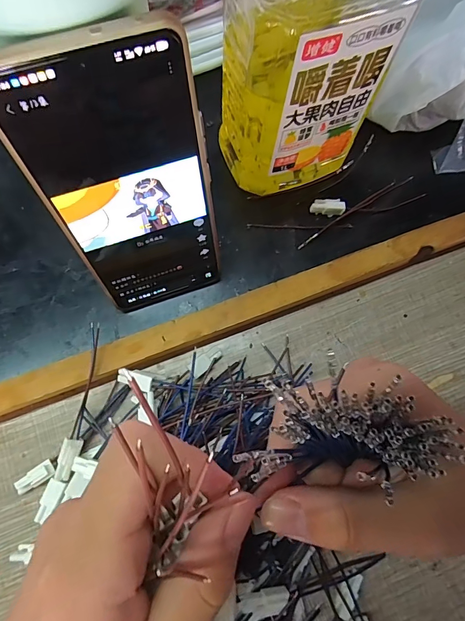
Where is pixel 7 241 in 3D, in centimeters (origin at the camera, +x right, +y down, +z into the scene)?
(-17.1, -5.3, 28.4)

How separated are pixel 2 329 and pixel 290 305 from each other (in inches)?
8.09

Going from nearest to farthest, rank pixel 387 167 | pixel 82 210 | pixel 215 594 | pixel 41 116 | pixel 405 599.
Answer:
pixel 215 594
pixel 82 210
pixel 405 599
pixel 41 116
pixel 387 167

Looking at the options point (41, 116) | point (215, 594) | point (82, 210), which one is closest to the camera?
point (215, 594)

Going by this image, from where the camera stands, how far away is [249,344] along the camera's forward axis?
0.266m

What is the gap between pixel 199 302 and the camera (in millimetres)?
276

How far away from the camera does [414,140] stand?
0.329m

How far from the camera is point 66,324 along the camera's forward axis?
269 mm

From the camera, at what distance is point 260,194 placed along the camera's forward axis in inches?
11.82

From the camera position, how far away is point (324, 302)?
10.88 inches

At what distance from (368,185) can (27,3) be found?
25.5 centimetres

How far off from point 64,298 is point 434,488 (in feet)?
0.825

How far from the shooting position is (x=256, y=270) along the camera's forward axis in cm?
28.5

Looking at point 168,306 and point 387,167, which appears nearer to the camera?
point 168,306

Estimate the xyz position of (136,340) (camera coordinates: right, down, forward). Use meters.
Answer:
(-0.063, 0.020, 0.244)

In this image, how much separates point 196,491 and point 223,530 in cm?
1.5

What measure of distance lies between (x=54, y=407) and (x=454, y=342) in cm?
28.5

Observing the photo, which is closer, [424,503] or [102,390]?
[424,503]

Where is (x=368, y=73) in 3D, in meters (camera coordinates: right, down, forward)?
(0.075, -0.130, 0.205)

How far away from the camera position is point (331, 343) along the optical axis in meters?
0.268

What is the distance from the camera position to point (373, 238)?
297 mm

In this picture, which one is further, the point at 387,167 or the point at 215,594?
the point at 387,167

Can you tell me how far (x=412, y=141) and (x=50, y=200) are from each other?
305 millimetres
